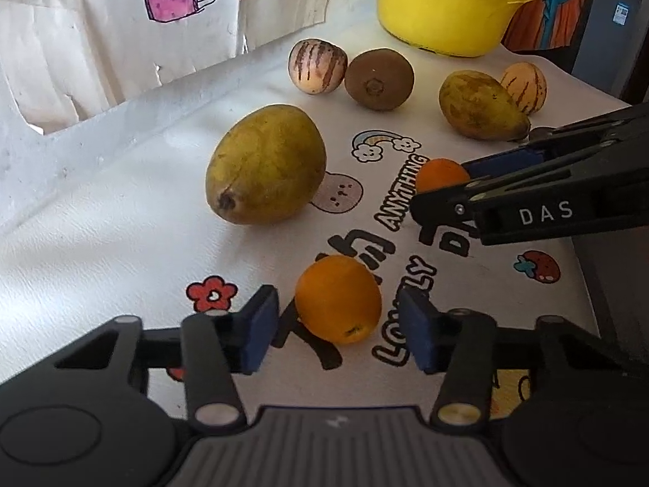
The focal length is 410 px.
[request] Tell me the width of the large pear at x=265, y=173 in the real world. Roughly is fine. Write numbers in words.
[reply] Seven centimetres
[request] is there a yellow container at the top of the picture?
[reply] yes, there is
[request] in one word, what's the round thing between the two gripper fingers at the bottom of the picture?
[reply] orange
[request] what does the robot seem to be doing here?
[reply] picking up fruit
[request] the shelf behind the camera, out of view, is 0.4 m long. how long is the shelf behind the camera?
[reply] 0.4 m
